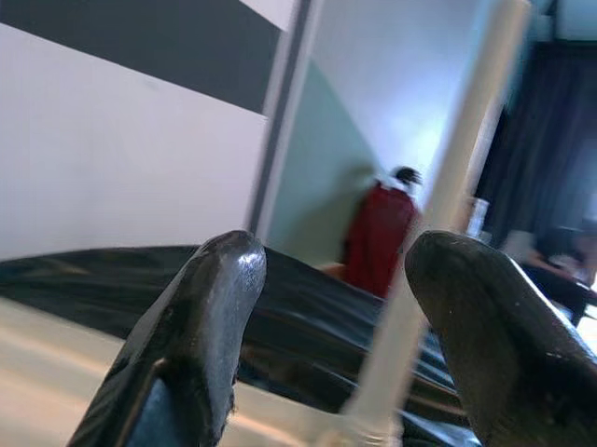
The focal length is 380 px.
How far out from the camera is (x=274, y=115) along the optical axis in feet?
3.197

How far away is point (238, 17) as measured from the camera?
807 millimetres

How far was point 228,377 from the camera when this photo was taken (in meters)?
0.074

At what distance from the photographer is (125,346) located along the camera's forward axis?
0.064 m

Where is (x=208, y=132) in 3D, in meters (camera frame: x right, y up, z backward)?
(-0.211, 0.201, -0.834)

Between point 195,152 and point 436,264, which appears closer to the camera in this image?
point 436,264

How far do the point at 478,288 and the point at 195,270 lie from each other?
0.175 ft

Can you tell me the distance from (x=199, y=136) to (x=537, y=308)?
82.1 centimetres

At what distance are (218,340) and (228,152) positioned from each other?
0.865m

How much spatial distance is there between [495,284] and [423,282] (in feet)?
0.083

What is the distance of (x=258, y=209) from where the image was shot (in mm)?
1029

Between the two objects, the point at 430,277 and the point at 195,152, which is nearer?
the point at 430,277

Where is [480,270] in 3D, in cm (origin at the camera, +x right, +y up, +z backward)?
(3.4, -0.9, -7.4)

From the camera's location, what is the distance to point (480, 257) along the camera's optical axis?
0.077 metres

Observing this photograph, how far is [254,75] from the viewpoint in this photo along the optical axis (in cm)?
88.0

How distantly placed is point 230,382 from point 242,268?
2.3cm

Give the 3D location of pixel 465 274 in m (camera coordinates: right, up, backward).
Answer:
(0.032, -0.010, -0.077)

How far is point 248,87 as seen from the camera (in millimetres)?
875

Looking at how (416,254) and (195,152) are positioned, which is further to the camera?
(195,152)

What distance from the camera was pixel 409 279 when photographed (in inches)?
4.05
